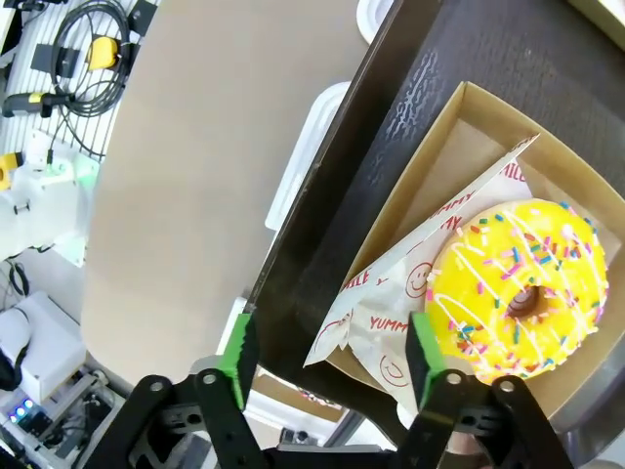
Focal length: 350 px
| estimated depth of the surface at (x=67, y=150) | 57.3 cm. |
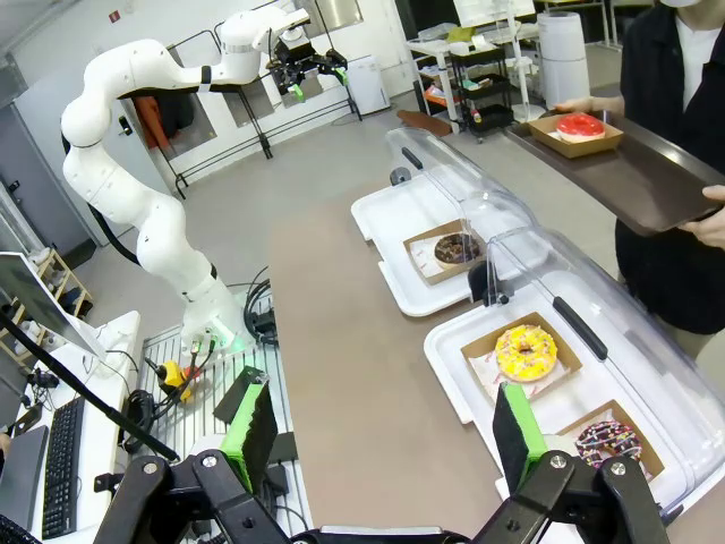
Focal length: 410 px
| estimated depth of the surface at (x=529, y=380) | 55.8 cm. |
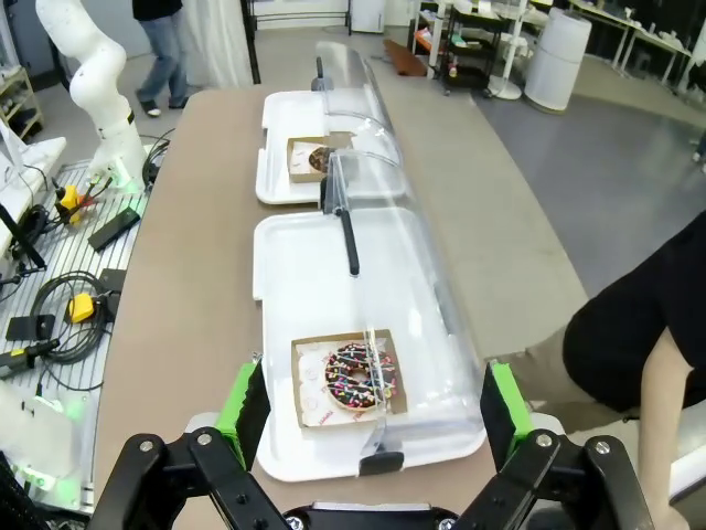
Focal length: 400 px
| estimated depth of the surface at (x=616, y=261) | 194.2 cm. |
